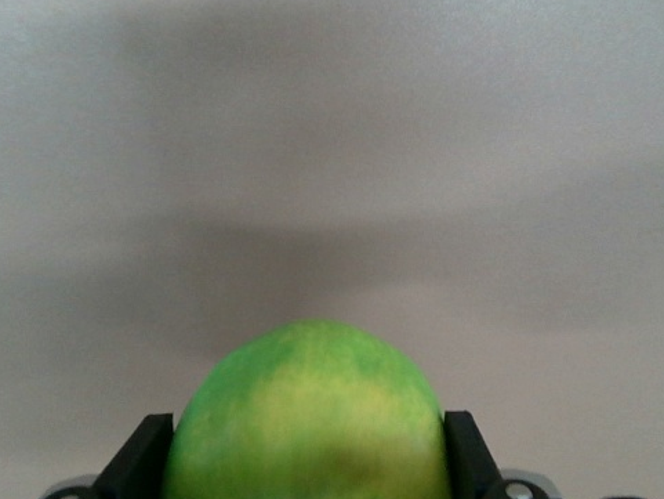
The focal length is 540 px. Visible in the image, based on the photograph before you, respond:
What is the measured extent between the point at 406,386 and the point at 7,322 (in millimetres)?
269

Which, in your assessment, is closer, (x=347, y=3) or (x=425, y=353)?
(x=347, y=3)

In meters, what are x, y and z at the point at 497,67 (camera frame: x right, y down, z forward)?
(0.072, -0.079, 0.228)

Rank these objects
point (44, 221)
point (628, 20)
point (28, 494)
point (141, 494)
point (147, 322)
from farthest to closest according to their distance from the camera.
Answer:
point (28, 494) → point (147, 322) → point (44, 221) → point (628, 20) → point (141, 494)

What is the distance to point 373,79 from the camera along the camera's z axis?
0.23 m

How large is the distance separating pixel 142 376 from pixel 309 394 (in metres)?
0.23

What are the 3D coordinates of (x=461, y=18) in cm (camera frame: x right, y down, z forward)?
(5.5, -9.7, 22.0)

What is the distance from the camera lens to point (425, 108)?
0.782ft

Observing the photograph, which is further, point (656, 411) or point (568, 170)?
point (656, 411)

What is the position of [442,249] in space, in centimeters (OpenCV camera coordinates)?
(5.6, 0.0, 27.0)

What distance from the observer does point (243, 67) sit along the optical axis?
0.774 feet

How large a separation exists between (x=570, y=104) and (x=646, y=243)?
0.08 metres

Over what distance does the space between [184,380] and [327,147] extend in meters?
0.17

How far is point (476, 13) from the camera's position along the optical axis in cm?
21.9

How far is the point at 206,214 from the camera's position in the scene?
270 millimetres

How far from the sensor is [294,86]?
23.8 cm

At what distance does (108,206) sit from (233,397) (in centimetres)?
17.7

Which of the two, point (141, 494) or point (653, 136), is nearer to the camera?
point (141, 494)

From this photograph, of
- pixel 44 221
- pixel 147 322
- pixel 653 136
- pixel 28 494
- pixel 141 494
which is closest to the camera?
pixel 141 494

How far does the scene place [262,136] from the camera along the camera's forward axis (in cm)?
25.0

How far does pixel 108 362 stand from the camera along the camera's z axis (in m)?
0.32

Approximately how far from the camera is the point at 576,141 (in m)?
0.24

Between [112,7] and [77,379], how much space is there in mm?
216
